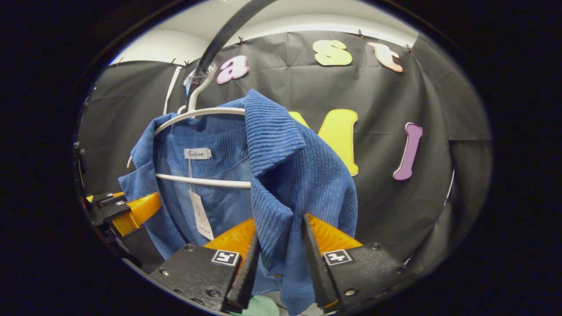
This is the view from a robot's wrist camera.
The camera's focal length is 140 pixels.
1. Camera-to-surface at (261, 106) range?
about 11.8 cm
2. For this image, determine the depth of the jacket at (307, 171).
about 12.4 cm
